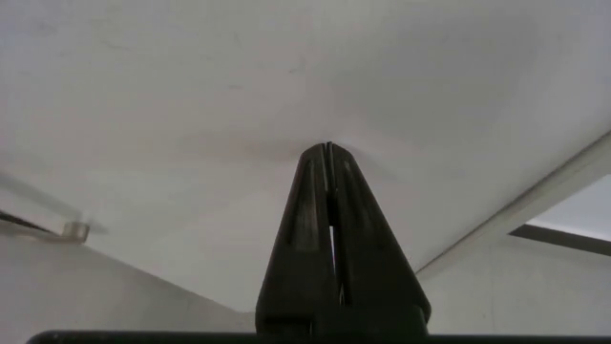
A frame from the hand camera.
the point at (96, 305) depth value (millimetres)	901
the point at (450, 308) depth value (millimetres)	820
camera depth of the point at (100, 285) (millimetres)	931
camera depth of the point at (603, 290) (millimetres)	805
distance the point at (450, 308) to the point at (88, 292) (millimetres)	1036
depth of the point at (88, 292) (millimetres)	923
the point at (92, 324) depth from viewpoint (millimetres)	850
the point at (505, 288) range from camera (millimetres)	832
